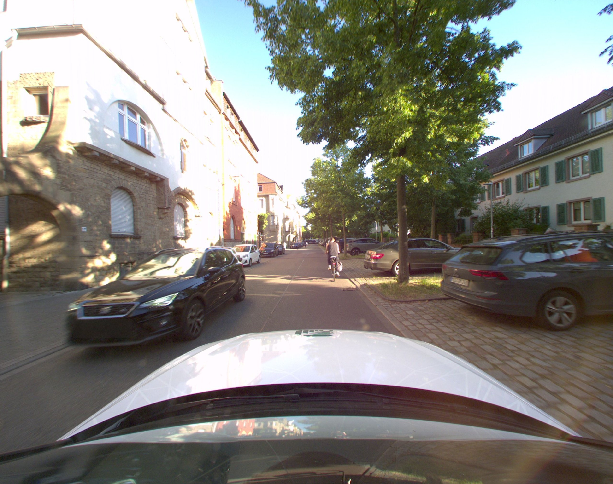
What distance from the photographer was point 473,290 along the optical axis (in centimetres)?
392

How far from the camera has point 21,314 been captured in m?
5.58

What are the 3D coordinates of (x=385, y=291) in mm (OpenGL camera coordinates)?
(2147, -1335, -6317)

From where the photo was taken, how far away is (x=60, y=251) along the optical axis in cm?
812

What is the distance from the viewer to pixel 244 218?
89.5 ft

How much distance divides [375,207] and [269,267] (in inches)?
700

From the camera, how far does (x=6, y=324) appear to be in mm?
4937

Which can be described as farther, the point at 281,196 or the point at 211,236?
the point at 281,196

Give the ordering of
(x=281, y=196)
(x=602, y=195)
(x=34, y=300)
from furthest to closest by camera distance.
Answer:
(x=281, y=196) > (x=602, y=195) > (x=34, y=300)

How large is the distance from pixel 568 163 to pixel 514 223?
4.86 metres

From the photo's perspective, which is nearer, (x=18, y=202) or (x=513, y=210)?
(x=18, y=202)

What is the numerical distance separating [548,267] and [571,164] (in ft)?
56.9

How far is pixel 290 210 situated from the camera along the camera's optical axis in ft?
235

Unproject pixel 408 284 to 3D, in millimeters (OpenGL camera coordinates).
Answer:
(2793, -1151, -6325)

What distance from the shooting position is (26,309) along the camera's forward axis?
19.7 feet

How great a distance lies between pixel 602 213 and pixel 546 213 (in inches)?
123

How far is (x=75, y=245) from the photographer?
26.7 ft

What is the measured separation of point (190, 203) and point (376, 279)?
511 inches

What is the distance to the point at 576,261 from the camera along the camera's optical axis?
3.60 m

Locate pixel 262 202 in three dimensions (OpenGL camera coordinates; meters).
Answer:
(-9.44, 8.53, -50.54)

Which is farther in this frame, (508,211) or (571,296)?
(508,211)

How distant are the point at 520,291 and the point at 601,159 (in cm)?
1651

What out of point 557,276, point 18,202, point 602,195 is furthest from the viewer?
point 602,195
